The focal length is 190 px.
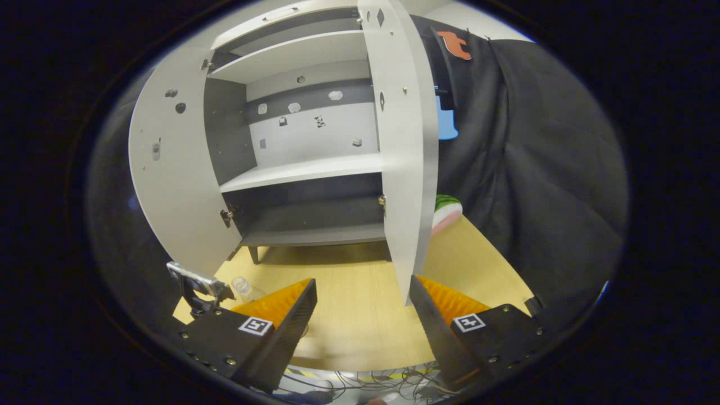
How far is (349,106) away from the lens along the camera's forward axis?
0.555m

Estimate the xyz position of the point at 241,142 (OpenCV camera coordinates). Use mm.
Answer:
(-442, -273, 520)

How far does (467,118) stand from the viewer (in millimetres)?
628

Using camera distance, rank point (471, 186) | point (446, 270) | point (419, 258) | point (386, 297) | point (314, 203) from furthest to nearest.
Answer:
point (471, 186)
point (314, 203)
point (446, 270)
point (386, 297)
point (419, 258)

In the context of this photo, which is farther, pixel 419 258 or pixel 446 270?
pixel 446 270

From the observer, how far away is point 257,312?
0.260 feet

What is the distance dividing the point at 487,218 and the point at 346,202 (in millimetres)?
896

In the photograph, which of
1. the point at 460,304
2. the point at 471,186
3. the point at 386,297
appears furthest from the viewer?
the point at 471,186

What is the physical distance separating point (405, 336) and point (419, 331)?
0.121 ft

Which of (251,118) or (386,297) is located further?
(251,118)

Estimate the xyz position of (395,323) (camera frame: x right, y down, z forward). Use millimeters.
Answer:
(84, 315, 341)

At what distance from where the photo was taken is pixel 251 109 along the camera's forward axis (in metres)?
0.520

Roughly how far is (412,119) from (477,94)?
821 mm

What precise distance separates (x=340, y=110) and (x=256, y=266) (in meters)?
0.736

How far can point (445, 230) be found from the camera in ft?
2.123

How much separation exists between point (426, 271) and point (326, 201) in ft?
1.569

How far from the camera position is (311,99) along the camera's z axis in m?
0.532

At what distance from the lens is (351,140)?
0.622 meters

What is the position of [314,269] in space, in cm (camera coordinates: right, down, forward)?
(-14.9, 23.1, 53.9)

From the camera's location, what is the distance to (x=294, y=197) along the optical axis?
2.378ft

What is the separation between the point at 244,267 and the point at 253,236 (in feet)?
0.612

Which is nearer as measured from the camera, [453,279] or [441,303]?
[441,303]

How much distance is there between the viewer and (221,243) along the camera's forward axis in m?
0.416
